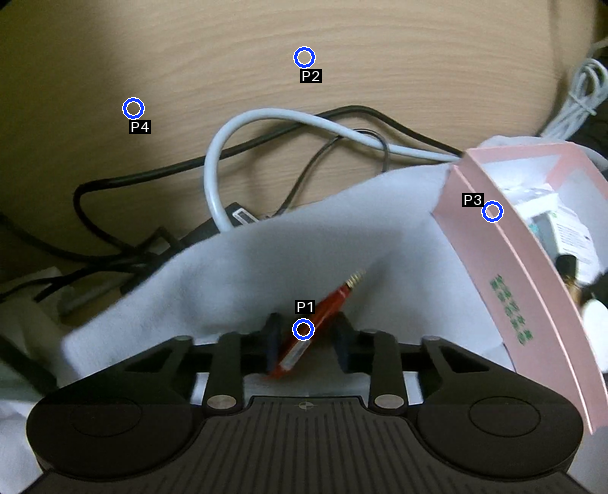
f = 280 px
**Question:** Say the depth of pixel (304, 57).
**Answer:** 15.0 cm

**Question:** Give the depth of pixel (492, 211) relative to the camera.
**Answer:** 14.0 cm

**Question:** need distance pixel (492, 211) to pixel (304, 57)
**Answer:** 15.1 cm

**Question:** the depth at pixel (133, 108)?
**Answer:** 13.8 cm

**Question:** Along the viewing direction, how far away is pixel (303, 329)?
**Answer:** 14.7 cm

